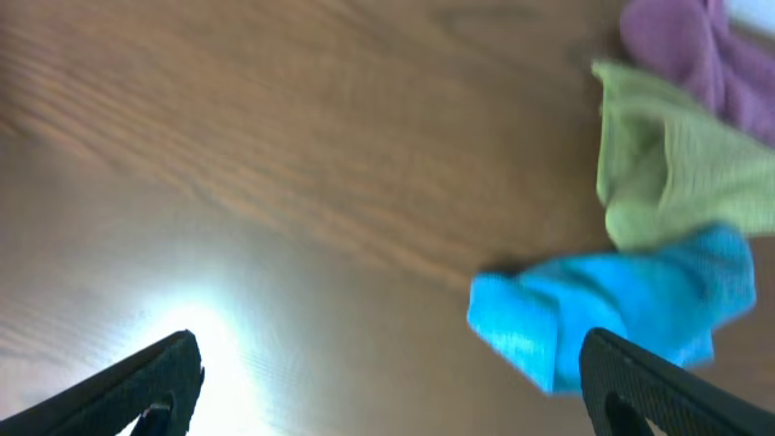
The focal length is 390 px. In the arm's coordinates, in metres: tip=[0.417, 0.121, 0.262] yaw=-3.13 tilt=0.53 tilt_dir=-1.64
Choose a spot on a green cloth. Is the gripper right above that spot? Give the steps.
Green cloth: pixel (684, 171)
Spot straight below the gripper: (370, 282)
Gap right in the picture: about 0.231 m
Gap up in the picture: about 0.088 m
Picture right, in the arm's axes = (cos(yaw), sin(yaw)) = (cos(-3.13), sin(-3.13)) = (-1.000, -0.012)
Picture up, in the arm's axes = (-sin(yaw), cos(yaw)) = (0.012, -1.000)
Move = gap right * picture right + gap up * picture up = 0.231 * (-1.000, -0.012) + 0.088 * (0.012, -1.000) = (-0.230, -0.091) m
Goal = tip + move = (0.417, 0.121) + (-0.230, -0.091) = (0.187, 0.030) m
Length of the move = sqrt((-0.230)^2 + (-0.091)^2) = 0.247 m
Lined up (within 0.02 m)? 0.247 >= 0.02, so no
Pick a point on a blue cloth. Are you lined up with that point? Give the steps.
Blue cloth: pixel (660, 296)
Spot straight below the gripper: (370, 282)
Gap right in the picture: about 0.242 m
Gap up in the picture: about -0.008 m
Picture right, in the arm's axes = (cos(yaw), sin(yaw)) = (cos(-3.13), sin(-3.13)) = (-1.000, -0.012)
Picture up, in the arm's axes = (-sin(yaw), cos(yaw)) = (0.012, -1.000)
Move = gap right * picture right + gap up * picture up = 0.242 * (-1.000, -0.012) + (-0.008) * (0.012, -1.000) = (-0.242, 0.005) m
Goal = tip + move = (0.417, 0.121) + (-0.242, 0.005) = (0.175, 0.126) m
Length of the move = sqrt((-0.242)^2 + 0.005^2) = 0.242 m
Lined up (within 0.02 m)? 0.242 >= 0.02, so no
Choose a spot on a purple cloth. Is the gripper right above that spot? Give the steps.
Purple cloth: pixel (682, 44)
Spot straight below the gripper: (370, 282)
Gap right in the picture: about 0.268 m
Gap up in the picture: about 0.210 m
Picture right, in the arm's axes = (cos(yaw), sin(yaw)) = (cos(-3.13), sin(-3.13)) = (-1.000, -0.012)
Picture up, in the arm's axes = (-sin(yaw), cos(yaw)) = (0.012, -1.000)
Move = gap right * picture right + gap up * picture up = 0.268 * (-1.000, -0.012) + 0.210 * (0.012, -1.000) = (-0.265, -0.213) m
Goal = tip + move = (0.417, 0.121) + (-0.265, -0.213) = (0.152, -0.092) m
Length of the move = sqrt((-0.265)^2 + (-0.213)^2) = 0.340 m
Lined up (within 0.02 m)? 0.340 >= 0.02, so no
